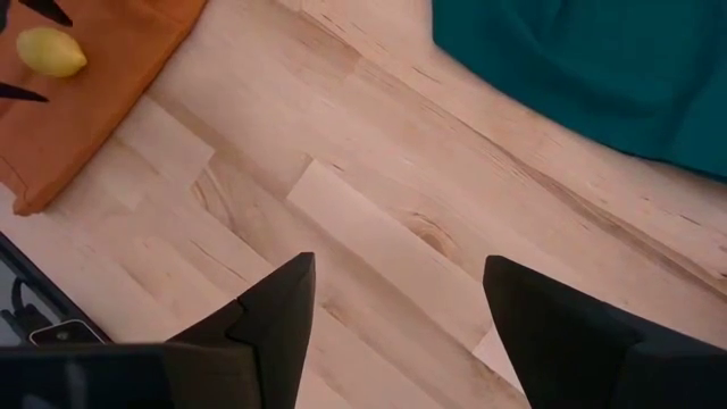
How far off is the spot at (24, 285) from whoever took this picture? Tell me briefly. Close to 35.3 cm.
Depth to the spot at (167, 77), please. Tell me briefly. 33.8 cm or so.
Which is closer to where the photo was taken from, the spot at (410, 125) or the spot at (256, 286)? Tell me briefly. Going with the spot at (256, 286).
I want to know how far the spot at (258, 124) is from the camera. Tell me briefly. 31.9 cm from the camera.
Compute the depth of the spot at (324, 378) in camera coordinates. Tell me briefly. About 29.5 cm.
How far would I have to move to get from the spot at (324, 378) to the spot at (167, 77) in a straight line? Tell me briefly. Straight line: 30.0 cm.
